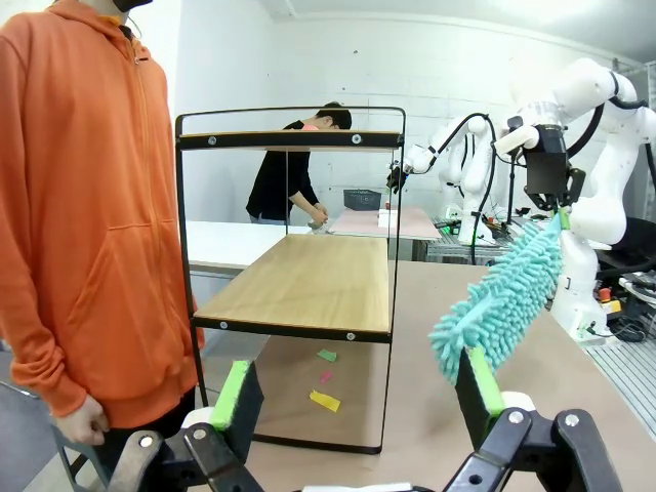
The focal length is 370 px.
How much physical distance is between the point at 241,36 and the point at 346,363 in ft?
9.00

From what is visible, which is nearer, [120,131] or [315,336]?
[315,336]

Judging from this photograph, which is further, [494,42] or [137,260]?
[494,42]

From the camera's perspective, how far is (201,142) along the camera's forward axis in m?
0.32

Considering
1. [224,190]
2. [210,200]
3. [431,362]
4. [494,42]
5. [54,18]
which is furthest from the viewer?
[494,42]

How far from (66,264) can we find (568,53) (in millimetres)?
4446

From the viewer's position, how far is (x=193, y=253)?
46.75 inches

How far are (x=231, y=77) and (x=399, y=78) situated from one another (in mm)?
1718

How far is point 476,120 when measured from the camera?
182.0cm

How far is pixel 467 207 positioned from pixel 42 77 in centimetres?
202.4

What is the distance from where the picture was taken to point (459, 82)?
10.710 feet

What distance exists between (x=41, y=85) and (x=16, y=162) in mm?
99

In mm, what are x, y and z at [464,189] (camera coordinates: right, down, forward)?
(763, -349, 1968)

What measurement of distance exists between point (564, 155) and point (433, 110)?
3150 mm

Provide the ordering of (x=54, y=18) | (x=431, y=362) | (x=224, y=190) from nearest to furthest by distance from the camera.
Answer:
(x=54, y=18) → (x=431, y=362) → (x=224, y=190)

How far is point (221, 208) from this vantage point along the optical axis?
8.105ft

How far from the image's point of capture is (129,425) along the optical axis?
50.7cm

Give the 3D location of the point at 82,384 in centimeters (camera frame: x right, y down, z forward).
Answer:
(-36.8, 20.0, 44.5)

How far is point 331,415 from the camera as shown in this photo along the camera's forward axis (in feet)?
1.46

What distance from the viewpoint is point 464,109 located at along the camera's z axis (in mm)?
3325

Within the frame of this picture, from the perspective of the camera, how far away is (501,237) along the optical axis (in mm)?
2135

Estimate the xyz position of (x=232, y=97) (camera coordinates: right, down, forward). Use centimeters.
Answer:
(-69.9, -111.5, 248.3)

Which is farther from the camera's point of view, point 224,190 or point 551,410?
point 224,190
